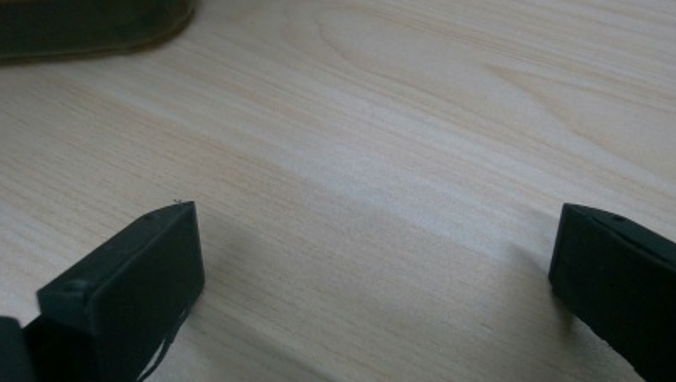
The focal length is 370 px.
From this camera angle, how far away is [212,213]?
11.0 centimetres

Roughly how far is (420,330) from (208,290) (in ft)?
0.188

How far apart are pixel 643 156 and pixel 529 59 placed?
5.1 centimetres

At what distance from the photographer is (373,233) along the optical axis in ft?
0.348

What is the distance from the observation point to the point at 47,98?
131 millimetres

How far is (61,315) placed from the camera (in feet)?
0.174

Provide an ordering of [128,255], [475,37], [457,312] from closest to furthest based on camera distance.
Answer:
[128,255] → [457,312] → [475,37]

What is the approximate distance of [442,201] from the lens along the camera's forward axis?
0.110 metres

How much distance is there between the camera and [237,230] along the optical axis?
107 millimetres

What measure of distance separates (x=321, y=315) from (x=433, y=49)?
106 millimetres

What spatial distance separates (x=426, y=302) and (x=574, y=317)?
3.9 centimetres

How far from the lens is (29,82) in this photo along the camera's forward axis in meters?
0.134

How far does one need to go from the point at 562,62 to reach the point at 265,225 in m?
0.124

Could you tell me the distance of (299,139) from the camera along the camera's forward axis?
0.397ft

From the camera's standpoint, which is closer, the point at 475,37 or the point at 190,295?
the point at 190,295

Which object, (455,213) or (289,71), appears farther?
(289,71)

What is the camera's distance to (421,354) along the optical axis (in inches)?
3.59

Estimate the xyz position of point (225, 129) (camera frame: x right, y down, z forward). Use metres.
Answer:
(-0.038, -0.021, 0.123)

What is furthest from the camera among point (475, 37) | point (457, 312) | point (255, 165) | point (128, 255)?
point (475, 37)

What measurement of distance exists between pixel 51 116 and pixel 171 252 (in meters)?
0.095

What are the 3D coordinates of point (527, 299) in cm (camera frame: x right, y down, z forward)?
(5.1, 2.9, 9.7)

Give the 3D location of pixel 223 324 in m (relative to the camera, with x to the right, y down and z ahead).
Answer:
(-0.030, 0.035, 0.095)
